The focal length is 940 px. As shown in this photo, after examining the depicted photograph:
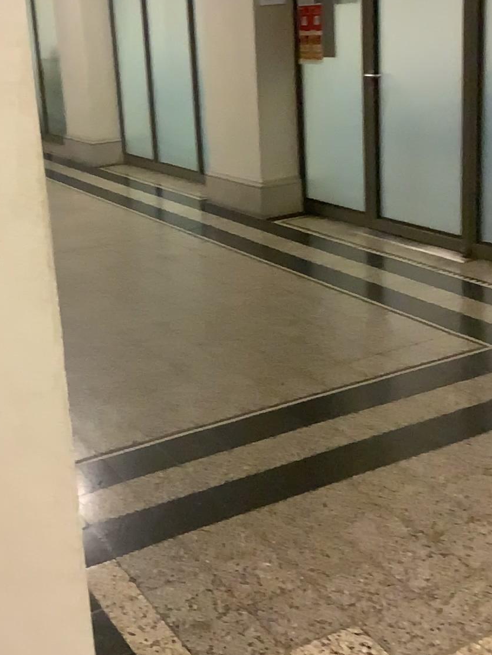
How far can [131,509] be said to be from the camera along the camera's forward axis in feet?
9.84

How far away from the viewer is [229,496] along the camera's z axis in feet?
10.0

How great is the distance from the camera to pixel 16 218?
1.45m

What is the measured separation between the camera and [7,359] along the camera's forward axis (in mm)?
1513

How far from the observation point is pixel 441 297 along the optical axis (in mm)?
4854

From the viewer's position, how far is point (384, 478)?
3.11 meters

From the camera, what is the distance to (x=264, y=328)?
458 cm

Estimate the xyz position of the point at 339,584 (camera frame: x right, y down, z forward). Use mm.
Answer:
(245, 674, 2578)

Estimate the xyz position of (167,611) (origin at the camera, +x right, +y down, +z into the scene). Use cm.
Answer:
(-20, 73, 250)

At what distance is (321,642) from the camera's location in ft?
7.73

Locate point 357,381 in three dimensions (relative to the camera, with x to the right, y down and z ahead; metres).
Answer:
(0.45, 0.22, 3.90)

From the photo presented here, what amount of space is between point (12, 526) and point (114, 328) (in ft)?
10.2

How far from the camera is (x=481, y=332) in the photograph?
4.35 meters
